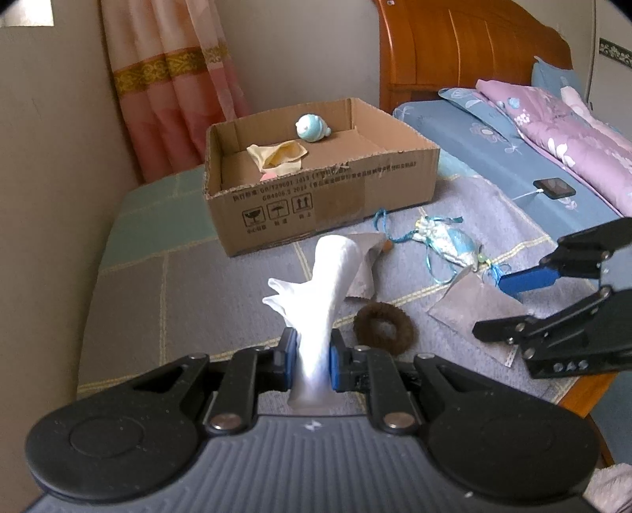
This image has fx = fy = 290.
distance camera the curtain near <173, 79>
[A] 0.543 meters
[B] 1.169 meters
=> [A] 0.543 meters
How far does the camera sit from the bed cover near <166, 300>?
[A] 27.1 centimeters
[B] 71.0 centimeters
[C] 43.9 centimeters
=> [A] 27.1 centimeters
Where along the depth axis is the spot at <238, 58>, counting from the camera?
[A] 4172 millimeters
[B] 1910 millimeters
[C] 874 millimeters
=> [C] 874 millimeters
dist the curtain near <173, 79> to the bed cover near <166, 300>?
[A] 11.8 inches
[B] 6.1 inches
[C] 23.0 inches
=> [C] 23.0 inches
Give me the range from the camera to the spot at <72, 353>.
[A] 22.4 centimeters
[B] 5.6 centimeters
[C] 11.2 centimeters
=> [A] 22.4 centimeters
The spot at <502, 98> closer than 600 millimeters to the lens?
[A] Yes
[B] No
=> [B] No
